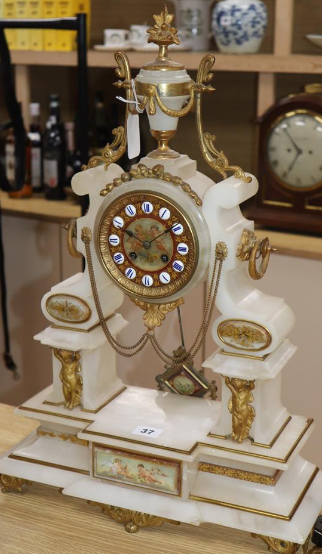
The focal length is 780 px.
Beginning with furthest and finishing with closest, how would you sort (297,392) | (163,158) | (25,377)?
(25,377), (297,392), (163,158)

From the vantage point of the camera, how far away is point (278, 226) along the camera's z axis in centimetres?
257

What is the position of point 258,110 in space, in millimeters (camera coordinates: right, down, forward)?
(326, -554, 2598)

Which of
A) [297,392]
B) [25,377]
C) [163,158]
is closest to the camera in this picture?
[163,158]

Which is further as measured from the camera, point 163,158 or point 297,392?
point 297,392

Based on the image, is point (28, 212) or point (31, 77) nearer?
point (28, 212)

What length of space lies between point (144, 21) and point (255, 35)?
2.36 ft

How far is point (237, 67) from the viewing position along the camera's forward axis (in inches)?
101

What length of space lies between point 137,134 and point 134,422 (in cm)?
48

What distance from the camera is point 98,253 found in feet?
4.24

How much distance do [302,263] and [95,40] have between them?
1.48 metres

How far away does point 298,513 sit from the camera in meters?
1.23

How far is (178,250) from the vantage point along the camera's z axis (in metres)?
1.22

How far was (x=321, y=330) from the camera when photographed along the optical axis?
2409 mm

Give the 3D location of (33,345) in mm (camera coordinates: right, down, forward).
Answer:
(-489, 264, 2997)

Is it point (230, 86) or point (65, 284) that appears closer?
point (65, 284)

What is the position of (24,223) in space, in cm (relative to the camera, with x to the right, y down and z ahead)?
(-50, -19, 286)

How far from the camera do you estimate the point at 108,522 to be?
1304 mm

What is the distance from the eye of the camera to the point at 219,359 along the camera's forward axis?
4.05 ft

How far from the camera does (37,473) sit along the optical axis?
4.50 ft

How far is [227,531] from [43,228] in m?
1.75

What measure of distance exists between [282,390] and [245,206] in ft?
2.44
